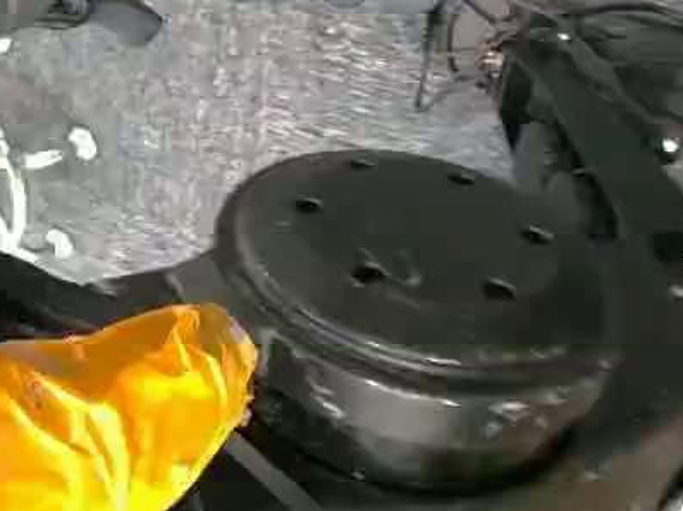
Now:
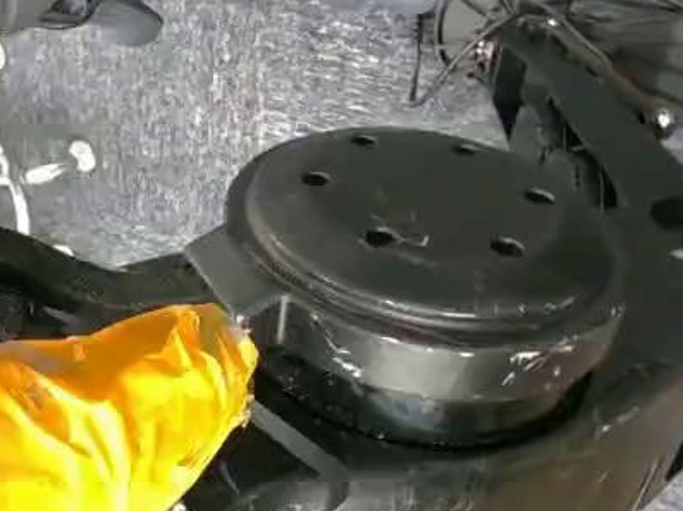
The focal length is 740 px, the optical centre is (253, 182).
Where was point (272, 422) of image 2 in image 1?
[249, 456]
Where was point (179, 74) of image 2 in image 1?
[184, 67]
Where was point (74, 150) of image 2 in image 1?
[75, 137]
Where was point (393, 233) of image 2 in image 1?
[382, 269]
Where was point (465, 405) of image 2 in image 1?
[445, 452]
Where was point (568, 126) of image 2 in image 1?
[572, 147]
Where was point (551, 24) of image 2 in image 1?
[562, 38]
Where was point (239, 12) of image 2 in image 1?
[248, 8]
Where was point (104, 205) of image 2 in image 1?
[102, 193]
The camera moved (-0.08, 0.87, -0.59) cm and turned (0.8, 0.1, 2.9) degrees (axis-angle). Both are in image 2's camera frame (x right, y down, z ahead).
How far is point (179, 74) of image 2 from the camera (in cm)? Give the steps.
Same point in image 1: (184, 67)
Lens distortion: small
Corrected for the turn = (184, 67) rotated by (-0.8, -0.1, -2.9) degrees = (177, 81)
Disparity in y = 81 - 74 = 7 px, too small to triangulate
Estimated depth: about 93.1 cm
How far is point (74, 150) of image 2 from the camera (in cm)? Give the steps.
Same point in image 1: (75, 137)
Lens distortion: small
Corrected for the turn = (75, 137) rotated by (-0.8, -0.1, -2.9) degrees = (72, 156)
Disparity in y = 156 - 150 = 6 px, too small to triangulate
Estimated depth: about 109.1 cm
